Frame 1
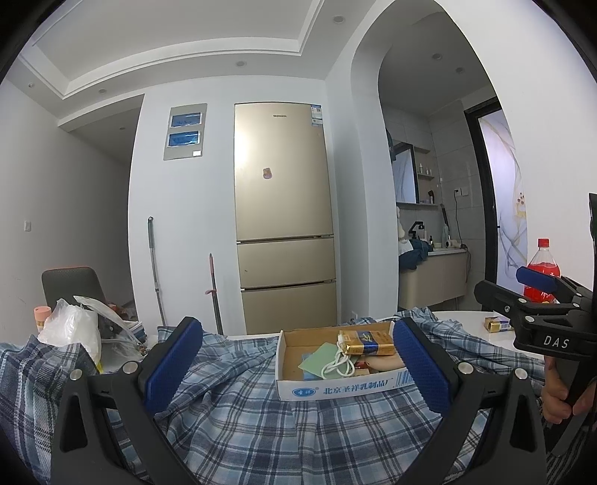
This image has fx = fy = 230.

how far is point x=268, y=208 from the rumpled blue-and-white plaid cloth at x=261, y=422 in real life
1057 mm
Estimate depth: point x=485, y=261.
1566 mm
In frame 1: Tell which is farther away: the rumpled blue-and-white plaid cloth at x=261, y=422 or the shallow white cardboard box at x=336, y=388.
the shallow white cardboard box
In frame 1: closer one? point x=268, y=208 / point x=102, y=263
point x=268, y=208
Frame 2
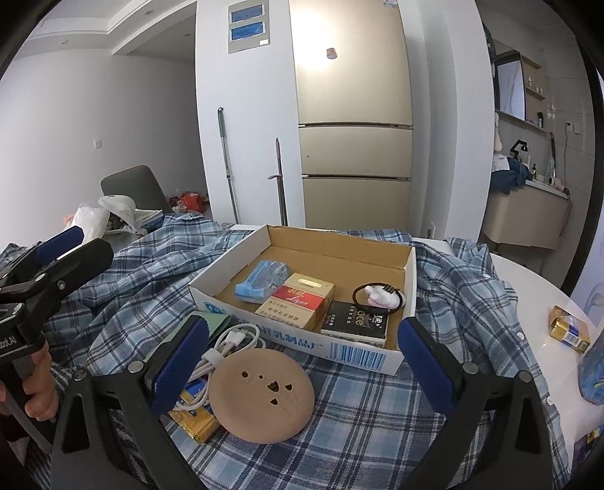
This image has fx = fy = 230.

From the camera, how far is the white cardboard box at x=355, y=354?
183 mm
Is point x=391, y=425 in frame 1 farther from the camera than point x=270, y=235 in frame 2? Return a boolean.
false
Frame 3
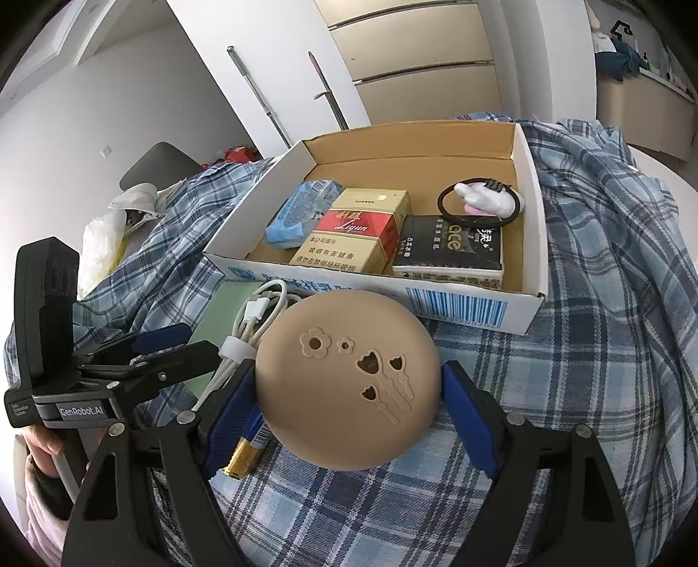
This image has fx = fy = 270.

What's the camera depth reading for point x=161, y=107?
1768 mm
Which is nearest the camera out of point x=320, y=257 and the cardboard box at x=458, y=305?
the cardboard box at x=458, y=305
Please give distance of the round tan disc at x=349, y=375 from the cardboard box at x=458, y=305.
61 mm
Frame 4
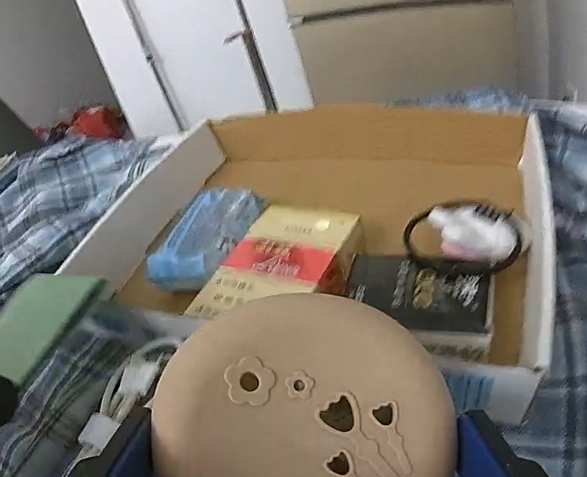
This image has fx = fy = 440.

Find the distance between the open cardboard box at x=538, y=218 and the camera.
180 mm
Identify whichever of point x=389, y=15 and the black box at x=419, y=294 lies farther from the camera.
point x=389, y=15
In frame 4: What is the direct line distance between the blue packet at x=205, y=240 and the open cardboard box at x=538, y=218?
168 mm
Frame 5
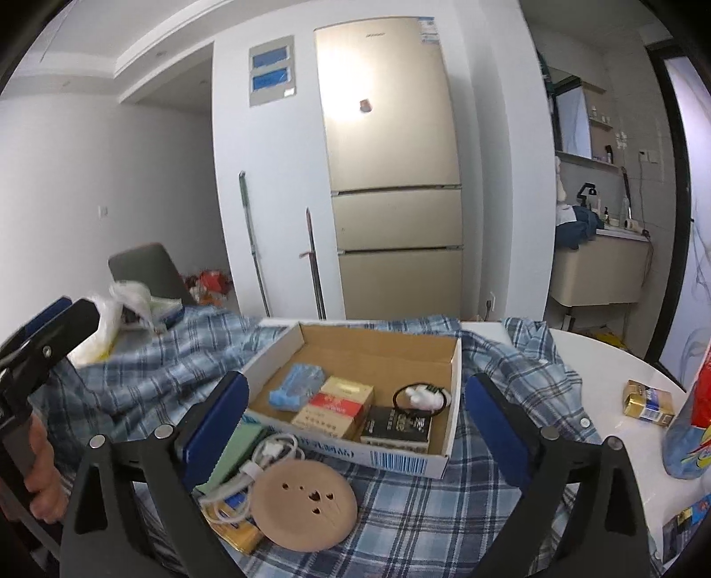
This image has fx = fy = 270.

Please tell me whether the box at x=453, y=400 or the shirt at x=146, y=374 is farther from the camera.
the shirt
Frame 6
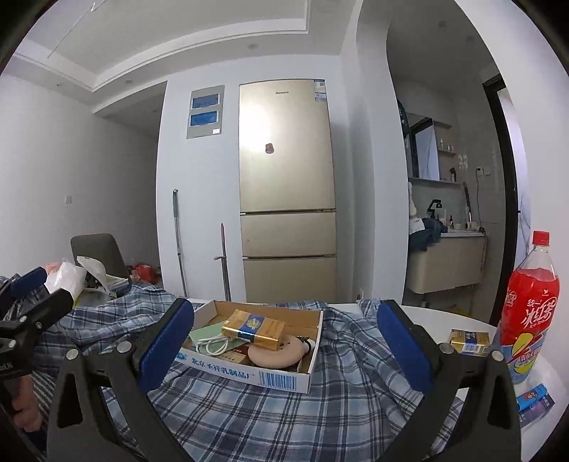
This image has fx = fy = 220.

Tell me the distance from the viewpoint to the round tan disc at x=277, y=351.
282 mm
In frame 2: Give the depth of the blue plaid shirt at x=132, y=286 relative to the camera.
279 mm
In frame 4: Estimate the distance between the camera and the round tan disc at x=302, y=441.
97 mm
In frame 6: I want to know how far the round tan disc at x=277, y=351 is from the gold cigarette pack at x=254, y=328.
49 mm
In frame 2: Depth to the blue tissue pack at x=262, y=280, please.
276 mm
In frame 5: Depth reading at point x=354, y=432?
251 mm
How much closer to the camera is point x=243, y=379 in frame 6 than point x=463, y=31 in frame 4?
632 mm
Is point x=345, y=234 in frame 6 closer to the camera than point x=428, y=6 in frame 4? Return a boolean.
false
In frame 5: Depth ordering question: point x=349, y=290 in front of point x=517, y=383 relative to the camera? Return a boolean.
false
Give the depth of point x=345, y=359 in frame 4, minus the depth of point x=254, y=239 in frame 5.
-1625 mm
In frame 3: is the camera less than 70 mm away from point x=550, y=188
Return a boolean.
false
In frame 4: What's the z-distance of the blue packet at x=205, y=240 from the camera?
233 mm
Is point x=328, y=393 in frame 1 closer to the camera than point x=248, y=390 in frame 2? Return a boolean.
false
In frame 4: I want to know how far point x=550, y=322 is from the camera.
127 mm
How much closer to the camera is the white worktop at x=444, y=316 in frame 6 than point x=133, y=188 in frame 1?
1065 mm
